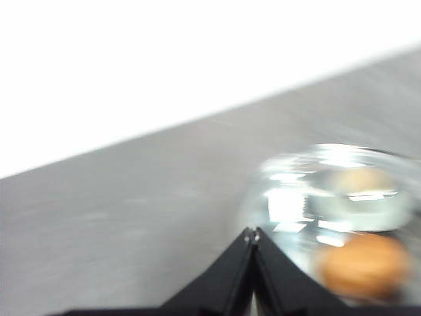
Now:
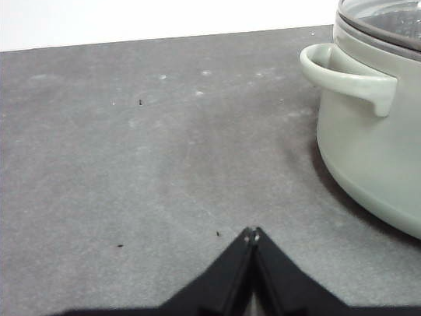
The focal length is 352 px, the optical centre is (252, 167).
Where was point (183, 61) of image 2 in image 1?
[100, 190]
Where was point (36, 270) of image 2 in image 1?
out of view
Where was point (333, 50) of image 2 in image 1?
hidden
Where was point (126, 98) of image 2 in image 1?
[59, 260]
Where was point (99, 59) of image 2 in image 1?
[17, 203]
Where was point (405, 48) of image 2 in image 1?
hidden
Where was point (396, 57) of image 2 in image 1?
hidden
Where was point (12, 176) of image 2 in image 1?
out of view
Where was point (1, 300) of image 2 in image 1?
out of view
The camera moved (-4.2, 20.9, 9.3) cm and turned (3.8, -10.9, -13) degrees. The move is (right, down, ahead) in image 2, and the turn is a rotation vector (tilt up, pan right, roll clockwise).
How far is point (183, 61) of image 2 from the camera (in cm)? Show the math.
Same point in image 1: (100, 190)
Lens distortion: small
Corrected for the turn = (100, 190) rotated by (-3.8, 10.9, 13) degrees = (170, 186)
Shift in y = 186 - 61 = 125 px
Pixels from centre = 186 - 167 = 19 px
Depth = (focal length * move down - pixels from centre * move ahead) / shift = (352 * 20.9 - 19 * 9.3) / 125 = (7356.8 - 176.7) / 125 = 7180.1 / 125 = 57.4 cm
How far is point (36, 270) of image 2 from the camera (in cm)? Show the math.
Same point in image 1: out of view, so can't triangulate
Depth by eye ≈ 24.8 cm
